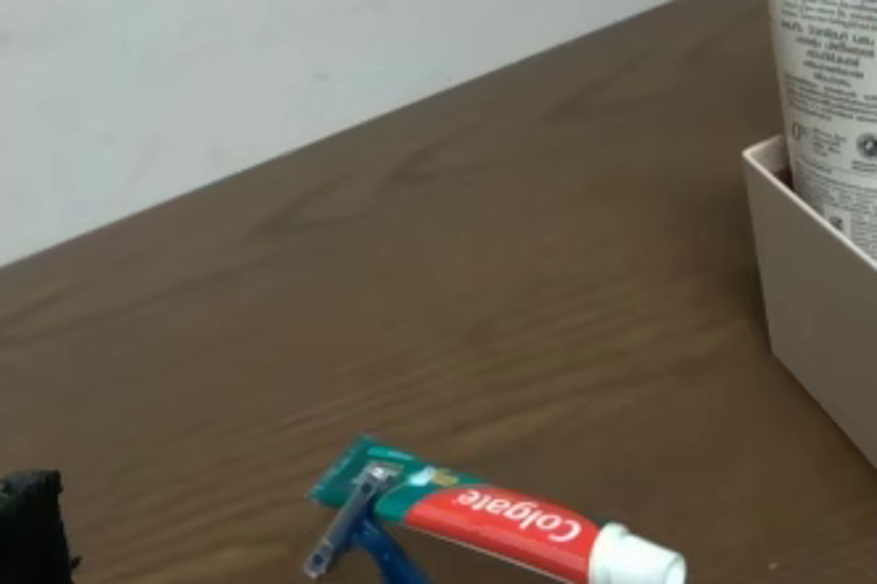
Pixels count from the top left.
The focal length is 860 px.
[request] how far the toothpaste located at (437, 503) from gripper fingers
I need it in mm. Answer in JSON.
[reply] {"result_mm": 210}
